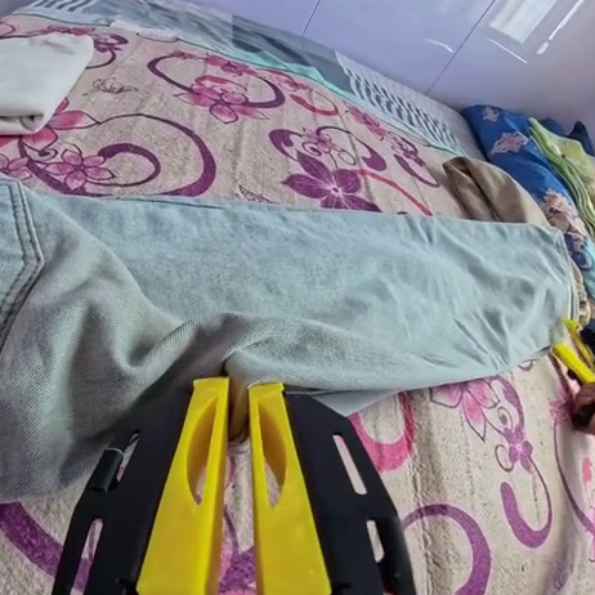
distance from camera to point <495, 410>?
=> Approx. 16.4 in.
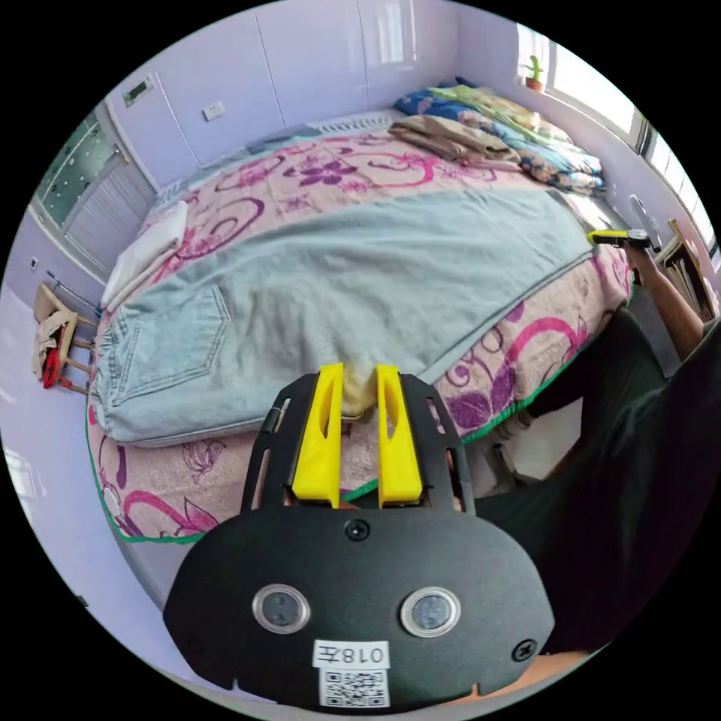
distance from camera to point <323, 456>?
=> Approx. 2.9 in.
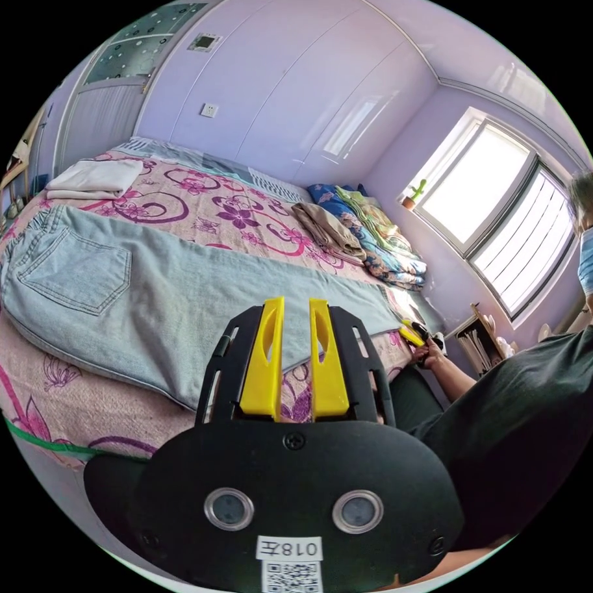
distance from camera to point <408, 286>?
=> Approx. 45.1 in.
